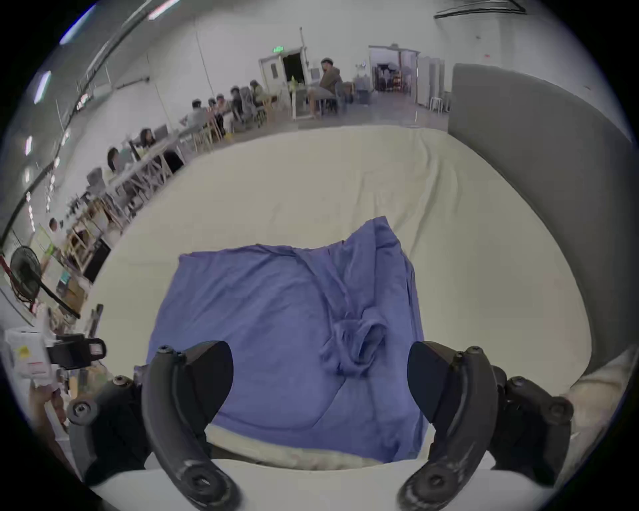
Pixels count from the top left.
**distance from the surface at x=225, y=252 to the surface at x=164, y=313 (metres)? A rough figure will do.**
roughly 0.23 metres

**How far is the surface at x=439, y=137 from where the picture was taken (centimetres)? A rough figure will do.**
roughly 82 centimetres

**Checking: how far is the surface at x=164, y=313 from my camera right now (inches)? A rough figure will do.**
roughly 14 inches

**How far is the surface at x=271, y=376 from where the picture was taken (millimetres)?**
roughly 252 millimetres

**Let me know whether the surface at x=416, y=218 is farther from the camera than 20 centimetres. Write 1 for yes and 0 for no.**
1

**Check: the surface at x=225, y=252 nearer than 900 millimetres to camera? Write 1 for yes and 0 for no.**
1

